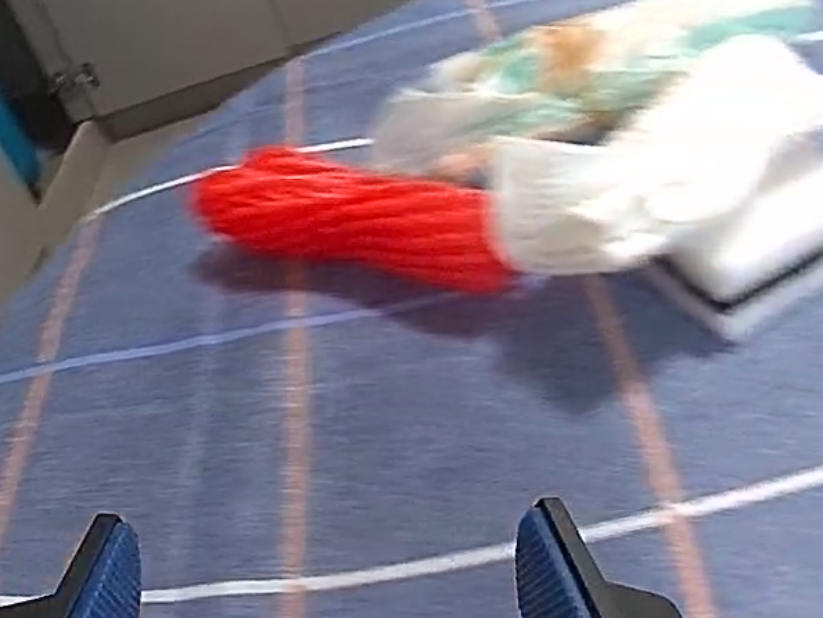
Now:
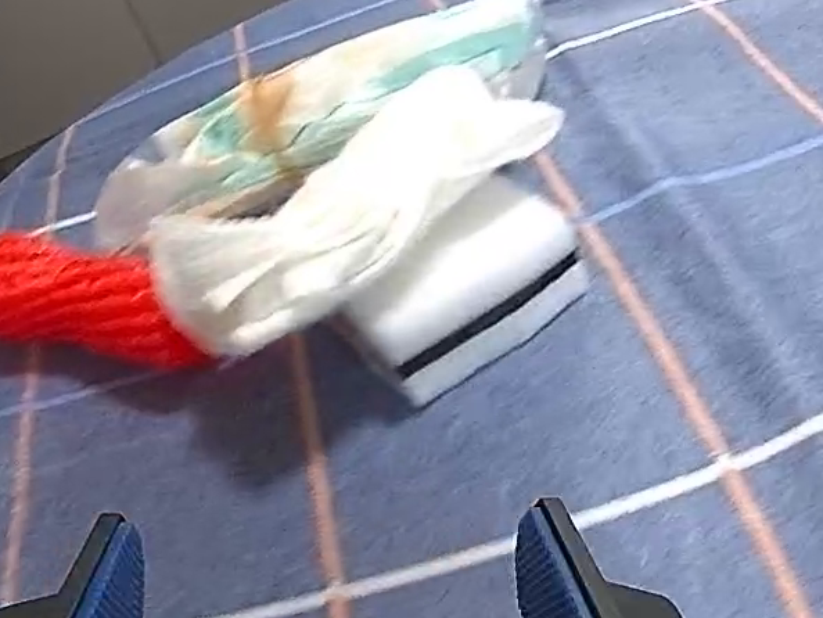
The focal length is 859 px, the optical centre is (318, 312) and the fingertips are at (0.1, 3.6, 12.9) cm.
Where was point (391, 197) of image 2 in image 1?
[725, 143]
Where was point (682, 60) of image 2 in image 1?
out of view
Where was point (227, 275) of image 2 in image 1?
[588, 194]
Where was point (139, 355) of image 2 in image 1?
[442, 275]
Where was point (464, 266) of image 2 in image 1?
[780, 217]
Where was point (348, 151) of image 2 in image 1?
[668, 99]
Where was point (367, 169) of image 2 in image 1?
[702, 116]
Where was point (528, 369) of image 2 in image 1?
out of view
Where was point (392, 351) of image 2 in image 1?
[722, 286]
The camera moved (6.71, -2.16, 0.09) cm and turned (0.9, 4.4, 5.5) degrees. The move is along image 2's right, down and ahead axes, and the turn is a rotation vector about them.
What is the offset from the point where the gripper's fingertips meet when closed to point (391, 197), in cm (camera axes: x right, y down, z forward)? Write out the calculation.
Match in image 1: (725, 143)
Lens distortion: too large to triangulate
Estimated depth ≈ 20.3 cm
Right of the camera = (x − centre x) × depth ÷ focal length = (391 − 318) × 20.3 ÷ 859 = 1.7 cm
Down from the camera = (y − centre y) × depth ÷ focal length = (197 − 312) × 20.3 ÷ 859 = -2.7 cm
From the fingertips = (right, down, depth) − fingertips = (1.7, -2.7, 20.3) − (0.1, 3.6, 12.9) = (1.6, -6.3, 7.4) cm
Is that point where the fingertips would close? no
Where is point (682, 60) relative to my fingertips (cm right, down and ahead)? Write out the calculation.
Match in image 1: out of view, so can't triangulate
Estimated depth ≈ 27.4 cm
Right of the camera ≈ 12.8 cm
Down from the camera ≈ -8.9 cm
From the fingertips = (right, down, depth) − fingertips = (12.8, -8.9, 27.4) − (0.1, 3.6, 12.9) = (12.7, -12.5, 14.5) cm
Is that point where the fingertips would close? no
